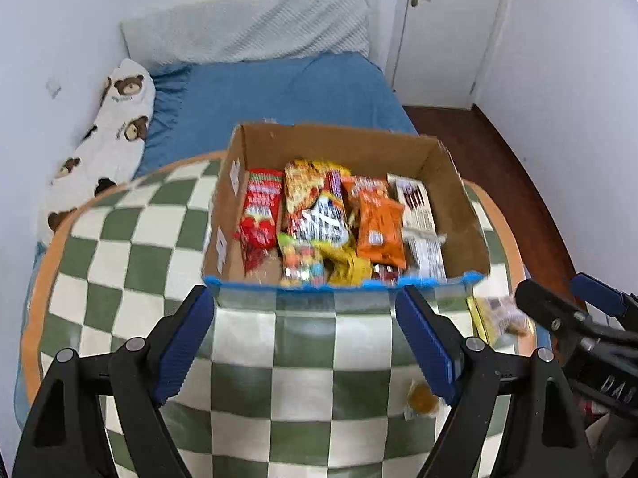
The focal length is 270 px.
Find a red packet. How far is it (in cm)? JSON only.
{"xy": [259, 214], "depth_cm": 41.0}
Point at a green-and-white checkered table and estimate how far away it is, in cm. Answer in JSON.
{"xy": [132, 258], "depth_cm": 35.6}
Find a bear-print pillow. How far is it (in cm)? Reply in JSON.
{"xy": [114, 133], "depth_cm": 97.6}
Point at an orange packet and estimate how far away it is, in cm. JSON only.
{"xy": [378, 223], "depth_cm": 36.3}
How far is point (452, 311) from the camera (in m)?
0.35
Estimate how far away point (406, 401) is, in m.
0.29
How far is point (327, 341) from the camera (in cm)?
32.9
